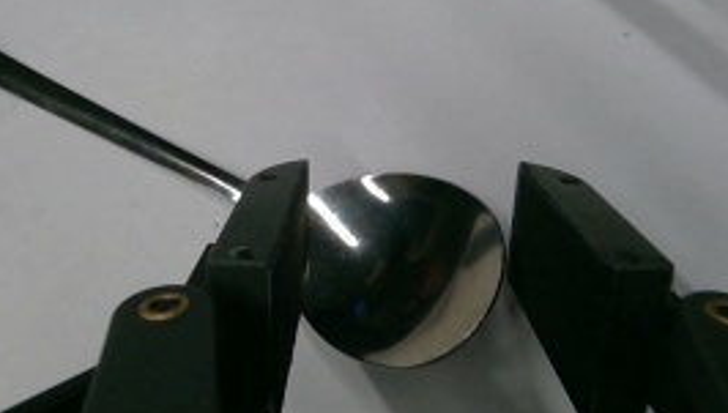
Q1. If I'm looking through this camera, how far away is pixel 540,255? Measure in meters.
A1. 0.084

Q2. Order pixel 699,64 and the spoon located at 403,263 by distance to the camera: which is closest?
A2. spoon located at 403,263

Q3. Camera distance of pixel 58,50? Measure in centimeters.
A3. 16.4

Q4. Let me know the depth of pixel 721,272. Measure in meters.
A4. 0.109

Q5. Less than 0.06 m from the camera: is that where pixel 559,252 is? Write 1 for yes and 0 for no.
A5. 0

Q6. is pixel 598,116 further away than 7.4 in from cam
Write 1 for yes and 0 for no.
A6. 0

